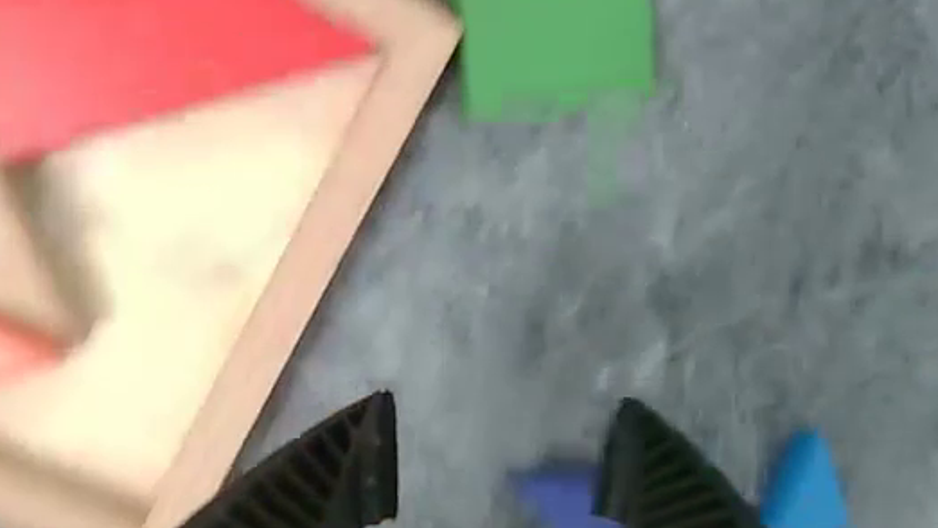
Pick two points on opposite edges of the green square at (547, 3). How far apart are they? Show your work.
Actual span ≈ 3.8 cm
Endpoints: (454, 5), (654, 1)
Apparent span = √((654 - 454)² + (5 - 1)²) = 200 px
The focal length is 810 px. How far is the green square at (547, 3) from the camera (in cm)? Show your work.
Depth = focal length · actual span / apparent span = 810 · 3.8 / 200 = 15.4 cm
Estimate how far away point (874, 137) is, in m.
0.174
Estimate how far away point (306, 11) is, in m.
0.144
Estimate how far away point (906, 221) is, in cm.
18.0
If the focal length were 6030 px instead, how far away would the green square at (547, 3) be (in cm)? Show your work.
Depth = focal length · actual span / apparent span = 6030 · 3.8 / 200 = 114.6 cm
